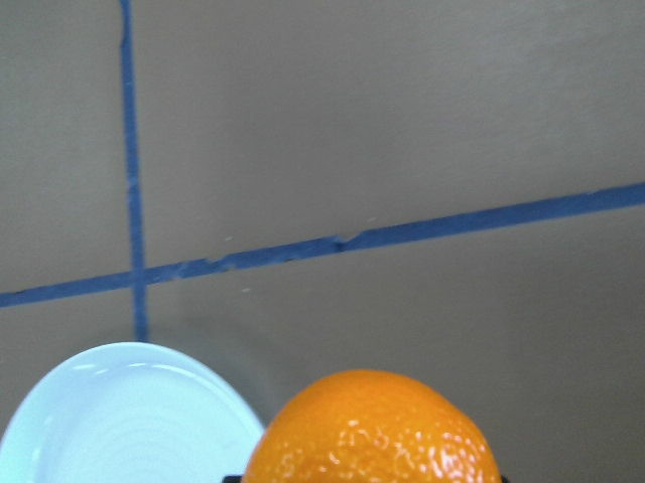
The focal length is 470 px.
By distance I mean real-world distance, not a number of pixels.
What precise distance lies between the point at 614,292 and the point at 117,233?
276 mm

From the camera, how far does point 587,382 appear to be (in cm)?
20.3

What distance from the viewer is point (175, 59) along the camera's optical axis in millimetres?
303

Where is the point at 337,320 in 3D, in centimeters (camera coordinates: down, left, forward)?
(4.2, -0.7, 24.1)

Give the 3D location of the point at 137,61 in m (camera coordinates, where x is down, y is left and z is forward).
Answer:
(-0.120, 0.125, 0.314)

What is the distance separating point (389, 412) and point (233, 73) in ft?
0.76

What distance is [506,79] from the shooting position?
0.23m

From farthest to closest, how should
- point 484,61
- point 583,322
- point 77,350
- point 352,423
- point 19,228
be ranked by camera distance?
1. point 19,228
2. point 77,350
3. point 484,61
4. point 583,322
5. point 352,423

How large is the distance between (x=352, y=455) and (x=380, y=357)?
0.384 ft

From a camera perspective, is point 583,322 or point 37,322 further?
point 37,322

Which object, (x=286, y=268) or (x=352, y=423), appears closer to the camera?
(x=352, y=423)

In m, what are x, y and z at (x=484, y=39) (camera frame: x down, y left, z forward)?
(-0.104, -0.083, 0.242)

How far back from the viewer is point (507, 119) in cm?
23.2

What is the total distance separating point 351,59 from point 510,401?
0.20m

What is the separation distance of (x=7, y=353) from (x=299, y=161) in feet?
0.77

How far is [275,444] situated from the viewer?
0.423 ft

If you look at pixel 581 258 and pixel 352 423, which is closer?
pixel 352 423

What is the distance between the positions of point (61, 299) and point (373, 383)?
0.25 m

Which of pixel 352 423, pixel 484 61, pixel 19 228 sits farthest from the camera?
pixel 19 228

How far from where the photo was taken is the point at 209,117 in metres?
0.29

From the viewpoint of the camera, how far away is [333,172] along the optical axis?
25.6cm

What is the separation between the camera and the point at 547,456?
0.666ft

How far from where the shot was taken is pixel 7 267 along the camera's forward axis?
1.055ft
